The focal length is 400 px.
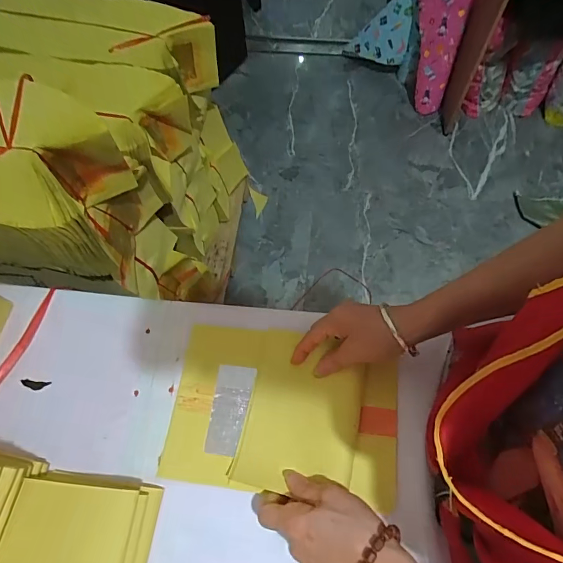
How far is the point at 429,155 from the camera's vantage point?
1.79m

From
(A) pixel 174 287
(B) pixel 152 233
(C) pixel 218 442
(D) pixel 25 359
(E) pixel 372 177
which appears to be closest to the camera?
(C) pixel 218 442

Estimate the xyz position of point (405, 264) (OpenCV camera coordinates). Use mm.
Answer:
(472, -64, 1514)

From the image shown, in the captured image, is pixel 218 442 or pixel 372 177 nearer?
pixel 218 442

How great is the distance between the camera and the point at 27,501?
14.01 inches

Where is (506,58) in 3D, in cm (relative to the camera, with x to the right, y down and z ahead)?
(90.6, -89.9, 160.4)

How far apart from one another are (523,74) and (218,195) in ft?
4.79

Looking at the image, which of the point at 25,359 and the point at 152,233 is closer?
the point at 25,359

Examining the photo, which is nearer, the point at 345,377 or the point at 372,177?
the point at 345,377

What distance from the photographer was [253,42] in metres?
1.98

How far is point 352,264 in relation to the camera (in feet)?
4.97

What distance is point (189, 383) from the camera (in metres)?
0.43

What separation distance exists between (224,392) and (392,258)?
1.22 meters

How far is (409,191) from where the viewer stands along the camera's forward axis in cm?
165.2

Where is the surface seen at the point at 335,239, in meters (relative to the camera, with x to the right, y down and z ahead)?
(0.211, -0.161, 1.547)

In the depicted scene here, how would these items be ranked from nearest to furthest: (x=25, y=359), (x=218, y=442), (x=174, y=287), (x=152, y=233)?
(x=218, y=442), (x=25, y=359), (x=152, y=233), (x=174, y=287)

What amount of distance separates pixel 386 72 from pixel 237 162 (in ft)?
3.12

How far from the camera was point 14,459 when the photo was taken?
0.39 metres

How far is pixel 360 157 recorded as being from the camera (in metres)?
1.76

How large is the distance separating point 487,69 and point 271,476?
1846 mm

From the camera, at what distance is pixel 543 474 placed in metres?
0.22

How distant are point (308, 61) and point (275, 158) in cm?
67.4

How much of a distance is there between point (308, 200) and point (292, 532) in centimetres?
144.8
